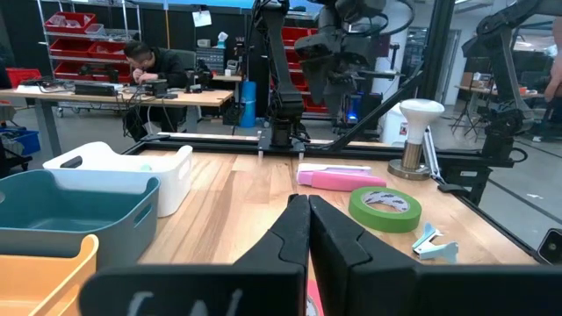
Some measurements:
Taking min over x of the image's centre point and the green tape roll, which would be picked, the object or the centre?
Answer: the centre
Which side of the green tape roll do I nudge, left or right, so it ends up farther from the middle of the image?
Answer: left
